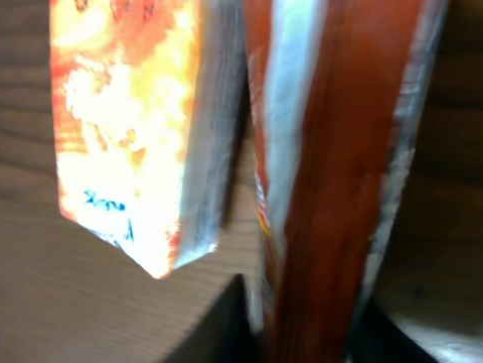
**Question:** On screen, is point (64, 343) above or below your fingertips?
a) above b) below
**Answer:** b) below

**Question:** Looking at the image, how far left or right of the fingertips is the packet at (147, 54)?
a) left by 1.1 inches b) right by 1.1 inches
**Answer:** a) left by 1.1 inches

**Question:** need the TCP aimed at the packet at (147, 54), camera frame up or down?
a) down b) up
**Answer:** b) up

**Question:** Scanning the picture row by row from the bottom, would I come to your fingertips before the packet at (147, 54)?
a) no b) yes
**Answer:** b) yes

